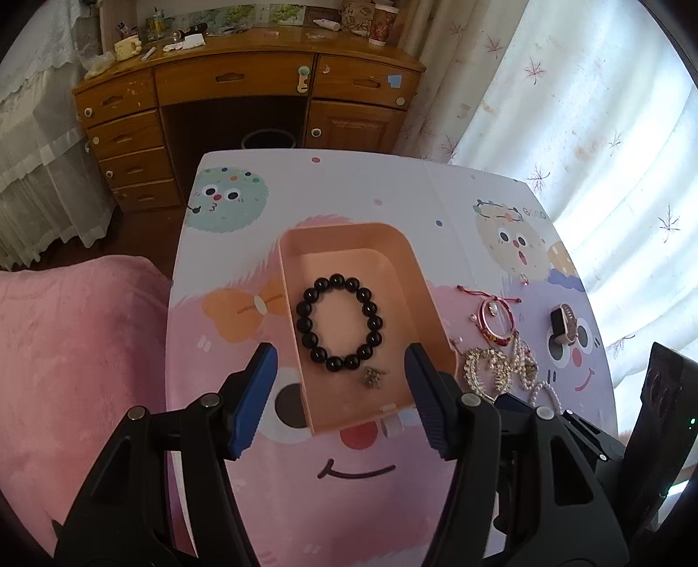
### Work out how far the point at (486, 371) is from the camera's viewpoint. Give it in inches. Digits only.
10.2

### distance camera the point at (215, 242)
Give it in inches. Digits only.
10.8

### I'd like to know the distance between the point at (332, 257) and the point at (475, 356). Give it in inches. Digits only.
7.7

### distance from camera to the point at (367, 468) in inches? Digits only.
7.5

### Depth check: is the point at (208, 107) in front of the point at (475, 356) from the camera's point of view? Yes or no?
No

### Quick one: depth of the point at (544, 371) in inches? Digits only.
10.6

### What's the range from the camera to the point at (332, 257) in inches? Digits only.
11.4

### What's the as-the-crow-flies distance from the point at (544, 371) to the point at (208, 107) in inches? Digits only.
44.7

